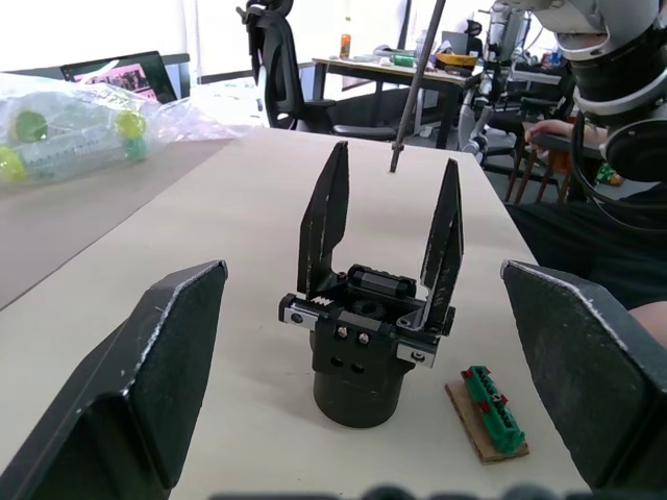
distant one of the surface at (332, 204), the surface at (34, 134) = surface at (34, 134)
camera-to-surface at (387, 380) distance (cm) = 19
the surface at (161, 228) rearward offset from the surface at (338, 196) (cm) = 20
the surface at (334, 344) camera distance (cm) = 18
